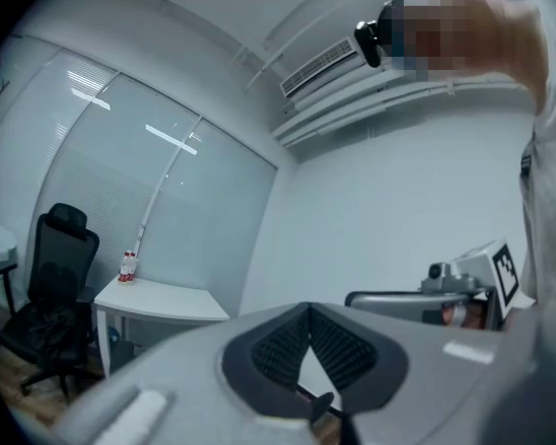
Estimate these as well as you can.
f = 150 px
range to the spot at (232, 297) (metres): 1.4
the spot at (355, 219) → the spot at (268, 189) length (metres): 1.0
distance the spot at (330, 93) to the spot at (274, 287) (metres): 2.0
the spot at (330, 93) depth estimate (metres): 1.1
